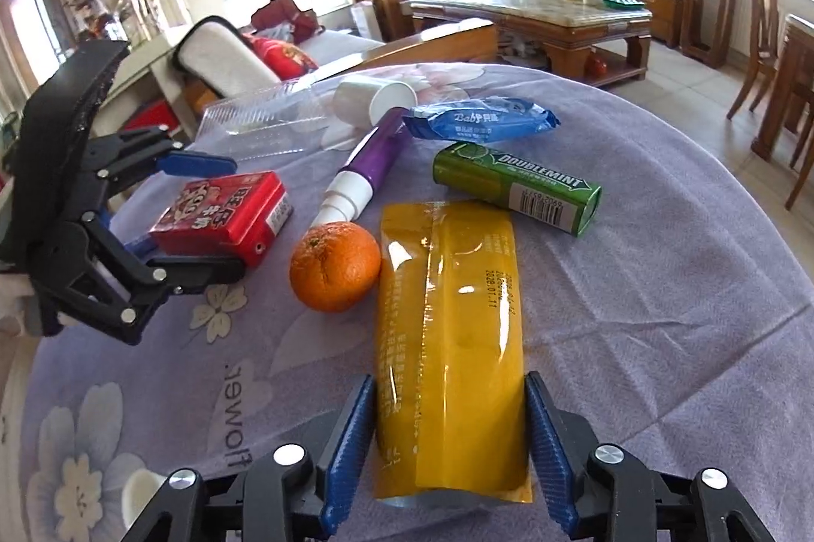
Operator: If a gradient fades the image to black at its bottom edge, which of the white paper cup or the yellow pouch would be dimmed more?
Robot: the yellow pouch
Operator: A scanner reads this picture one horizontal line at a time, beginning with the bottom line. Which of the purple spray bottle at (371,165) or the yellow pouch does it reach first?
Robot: the yellow pouch
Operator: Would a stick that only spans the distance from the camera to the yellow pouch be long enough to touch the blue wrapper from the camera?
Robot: no
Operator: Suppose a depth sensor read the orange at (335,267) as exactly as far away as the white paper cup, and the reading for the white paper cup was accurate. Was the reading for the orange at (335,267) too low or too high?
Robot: too high
